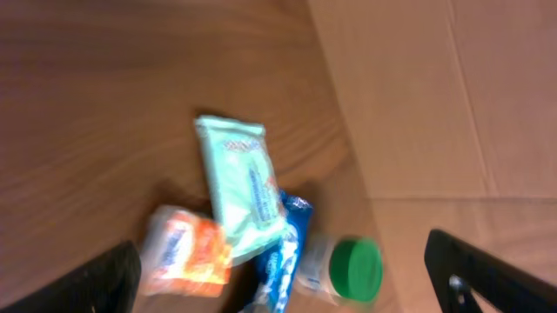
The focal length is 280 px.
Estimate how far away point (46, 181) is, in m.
0.195
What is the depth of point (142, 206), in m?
0.236
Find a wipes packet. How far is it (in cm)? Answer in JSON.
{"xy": [248, 209], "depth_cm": 26.8}
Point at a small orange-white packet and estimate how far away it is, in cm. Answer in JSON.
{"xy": [186, 259], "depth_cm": 22.4}
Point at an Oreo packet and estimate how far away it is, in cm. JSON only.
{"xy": [277, 261], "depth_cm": 28.5}
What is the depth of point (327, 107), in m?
0.424
